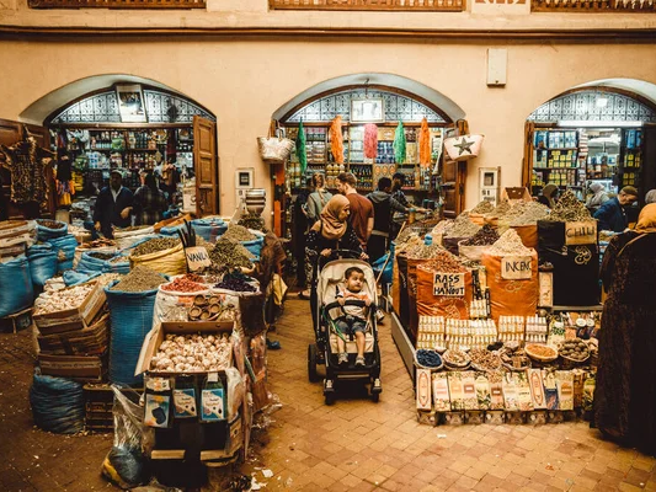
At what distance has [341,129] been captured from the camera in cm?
1076

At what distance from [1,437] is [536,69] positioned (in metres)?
8.60

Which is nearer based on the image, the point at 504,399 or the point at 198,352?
the point at 198,352

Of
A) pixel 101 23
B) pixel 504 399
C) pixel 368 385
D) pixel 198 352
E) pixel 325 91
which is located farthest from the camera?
pixel 325 91

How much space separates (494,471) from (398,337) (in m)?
2.53

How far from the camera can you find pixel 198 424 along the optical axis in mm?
3152

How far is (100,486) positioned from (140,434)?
392 mm

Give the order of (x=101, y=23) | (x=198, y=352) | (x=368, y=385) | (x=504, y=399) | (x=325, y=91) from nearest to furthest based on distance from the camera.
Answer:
(x=198, y=352)
(x=504, y=399)
(x=368, y=385)
(x=101, y=23)
(x=325, y=91)

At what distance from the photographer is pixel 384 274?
764 centimetres

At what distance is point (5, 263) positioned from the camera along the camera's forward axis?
6658 millimetres

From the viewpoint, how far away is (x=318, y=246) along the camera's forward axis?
5.91 m

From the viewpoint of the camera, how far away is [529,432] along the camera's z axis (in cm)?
402

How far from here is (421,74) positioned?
8.30 m

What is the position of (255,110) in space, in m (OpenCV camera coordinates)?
(-1.21, -2.28, 8.39)

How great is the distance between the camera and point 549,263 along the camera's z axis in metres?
5.08

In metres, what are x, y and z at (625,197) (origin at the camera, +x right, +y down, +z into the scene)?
(4.29, -0.70, 7.05)

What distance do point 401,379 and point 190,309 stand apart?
7.94ft

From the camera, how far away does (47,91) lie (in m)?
8.36

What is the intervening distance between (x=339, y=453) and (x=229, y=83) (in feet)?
21.3

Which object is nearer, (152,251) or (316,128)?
(152,251)

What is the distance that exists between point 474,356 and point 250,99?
5812 mm

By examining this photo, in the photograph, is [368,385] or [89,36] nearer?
[368,385]

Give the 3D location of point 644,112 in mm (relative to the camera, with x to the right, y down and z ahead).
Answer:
(6419, -2710, 9929)
